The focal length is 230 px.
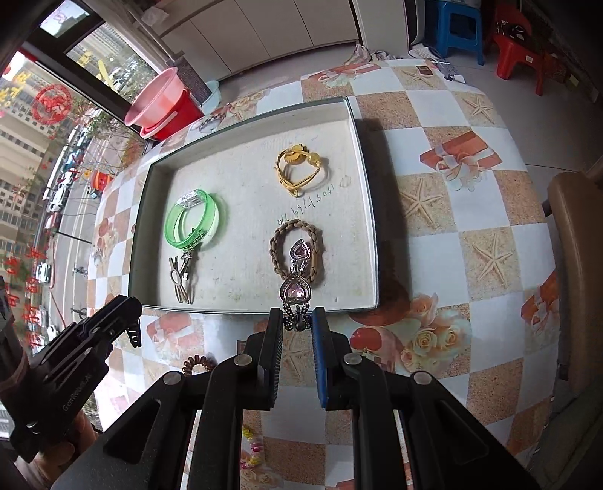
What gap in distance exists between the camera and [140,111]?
0.901 m

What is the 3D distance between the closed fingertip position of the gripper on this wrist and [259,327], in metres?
0.097

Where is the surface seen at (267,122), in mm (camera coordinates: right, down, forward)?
(-33, -157, 236)

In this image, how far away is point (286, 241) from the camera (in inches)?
8.55

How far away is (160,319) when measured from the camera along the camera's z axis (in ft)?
0.860

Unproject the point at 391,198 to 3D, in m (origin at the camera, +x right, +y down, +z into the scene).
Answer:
(0.090, -0.055, 0.198)

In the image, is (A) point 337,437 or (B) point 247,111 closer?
(A) point 337,437

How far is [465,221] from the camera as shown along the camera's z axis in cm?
17.0

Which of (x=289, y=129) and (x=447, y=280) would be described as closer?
(x=447, y=280)

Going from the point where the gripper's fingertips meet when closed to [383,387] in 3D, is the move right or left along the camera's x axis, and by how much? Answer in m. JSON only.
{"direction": "right", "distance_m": 0.026}

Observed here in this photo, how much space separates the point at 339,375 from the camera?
0.072 meters

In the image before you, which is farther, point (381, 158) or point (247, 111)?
point (247, 111)

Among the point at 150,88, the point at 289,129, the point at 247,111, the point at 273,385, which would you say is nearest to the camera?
the point at 273,385

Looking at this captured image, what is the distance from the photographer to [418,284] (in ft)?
0.577

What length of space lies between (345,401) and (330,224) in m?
0.164

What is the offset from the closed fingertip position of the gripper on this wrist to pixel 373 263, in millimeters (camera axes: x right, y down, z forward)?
(59, -32, 42)

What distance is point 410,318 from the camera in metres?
0.172

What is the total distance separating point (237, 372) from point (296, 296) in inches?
2.75

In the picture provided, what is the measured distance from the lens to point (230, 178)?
259 millimetres

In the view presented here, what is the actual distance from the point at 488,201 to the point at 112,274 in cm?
55.9

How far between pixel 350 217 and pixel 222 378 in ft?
0.572

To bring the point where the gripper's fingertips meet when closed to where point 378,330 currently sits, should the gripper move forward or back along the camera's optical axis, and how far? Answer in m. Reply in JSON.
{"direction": "forward", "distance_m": 0.050}

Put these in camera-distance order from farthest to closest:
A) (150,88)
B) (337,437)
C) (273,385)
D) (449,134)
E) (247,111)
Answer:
1. (150,88)
2. (247,111)
3. (449,134)
4. (337,437)
5. (273,385)

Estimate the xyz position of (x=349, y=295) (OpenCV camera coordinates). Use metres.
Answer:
(0.046, 0.032, 0.191)

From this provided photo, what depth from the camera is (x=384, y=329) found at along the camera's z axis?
178 millimetres

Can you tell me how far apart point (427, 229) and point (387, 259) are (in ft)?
0.156

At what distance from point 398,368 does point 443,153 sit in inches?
8.37
